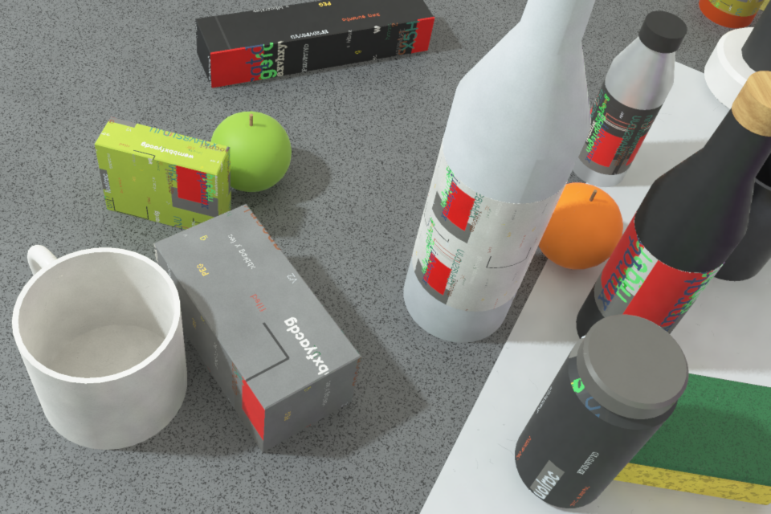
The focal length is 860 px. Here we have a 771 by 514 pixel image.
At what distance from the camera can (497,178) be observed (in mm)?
464

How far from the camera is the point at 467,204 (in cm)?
48.9

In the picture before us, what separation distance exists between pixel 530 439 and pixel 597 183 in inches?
10.45

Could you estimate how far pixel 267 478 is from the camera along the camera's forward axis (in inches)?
20.47

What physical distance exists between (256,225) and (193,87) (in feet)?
0.678

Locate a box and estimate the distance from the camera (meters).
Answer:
(162, 174), 0.578 meters

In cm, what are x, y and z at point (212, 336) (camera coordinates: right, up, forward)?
(-10.3, -4.7, 51.2)

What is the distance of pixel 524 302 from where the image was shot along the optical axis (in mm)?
624

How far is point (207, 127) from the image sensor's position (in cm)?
68.4

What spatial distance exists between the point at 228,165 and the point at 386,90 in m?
0.199

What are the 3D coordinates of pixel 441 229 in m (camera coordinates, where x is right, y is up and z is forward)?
(0.034, 0.017, 0.520)

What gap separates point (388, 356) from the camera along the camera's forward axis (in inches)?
22.91

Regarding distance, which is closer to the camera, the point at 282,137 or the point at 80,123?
the point at 282,137

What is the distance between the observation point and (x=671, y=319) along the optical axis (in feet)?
1.807

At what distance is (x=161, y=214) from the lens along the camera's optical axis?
2.011ft

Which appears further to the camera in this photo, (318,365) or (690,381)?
(690,381)

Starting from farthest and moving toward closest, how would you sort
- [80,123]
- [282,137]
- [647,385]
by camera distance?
[80,123], [282,137], [647,385]

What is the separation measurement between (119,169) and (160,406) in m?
0.173
